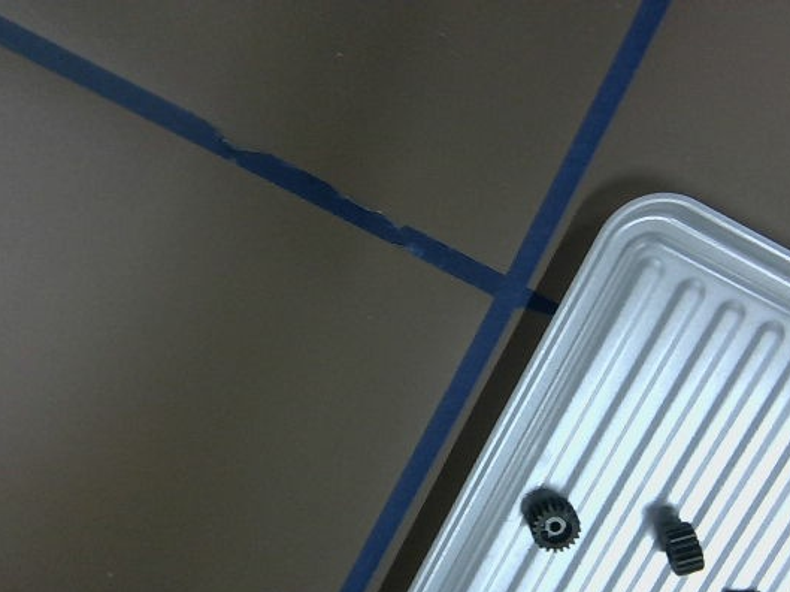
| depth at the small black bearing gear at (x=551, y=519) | 29.5 centimetres |
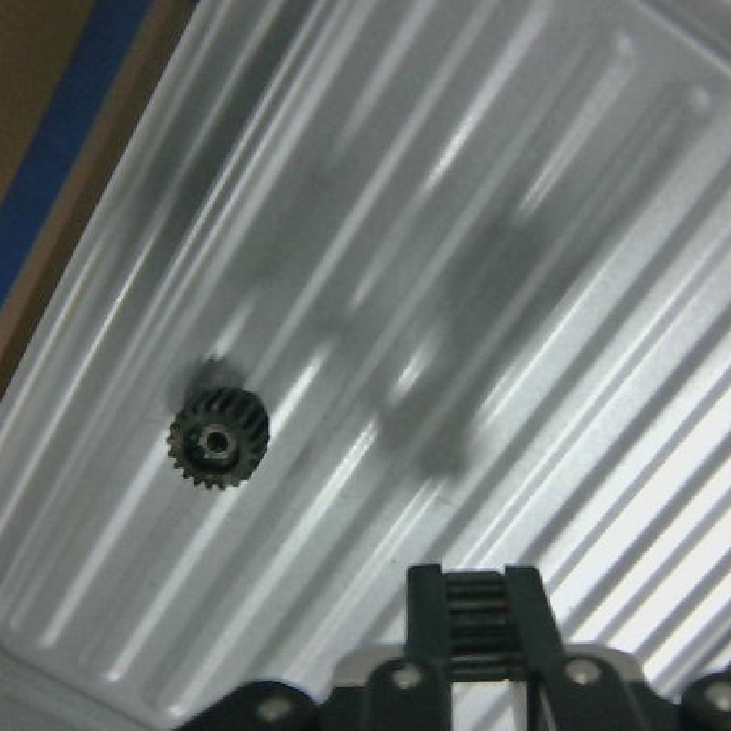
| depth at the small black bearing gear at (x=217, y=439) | 17.0 centimetres |
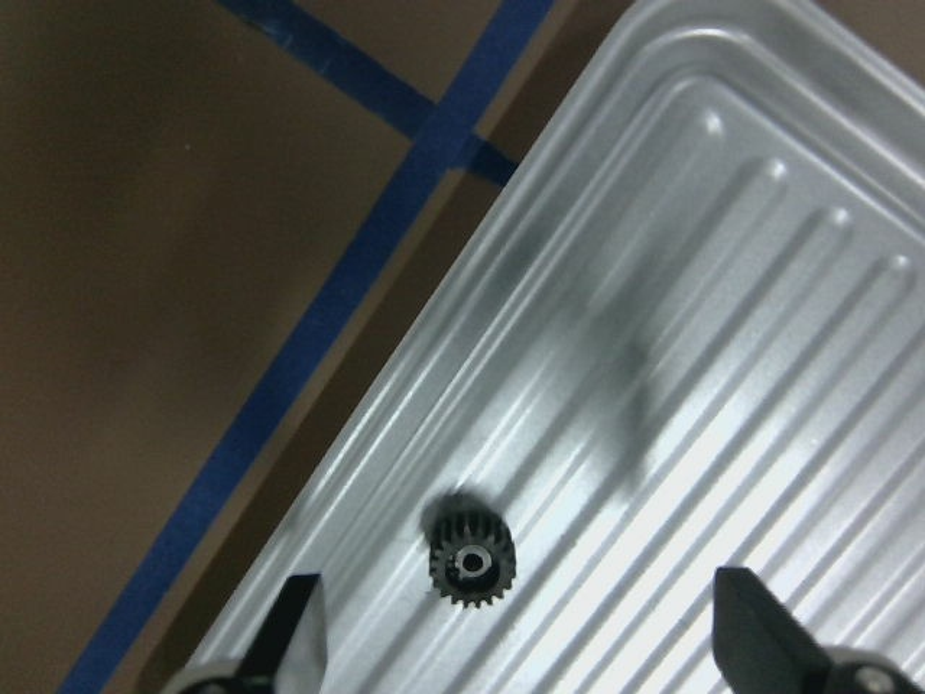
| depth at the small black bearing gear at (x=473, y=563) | 16.4 centimetres |
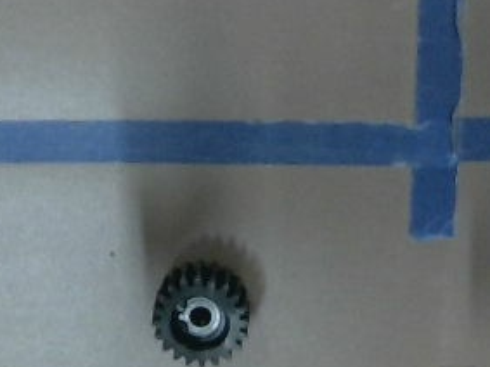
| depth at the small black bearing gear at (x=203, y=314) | 18.1 centimetres |
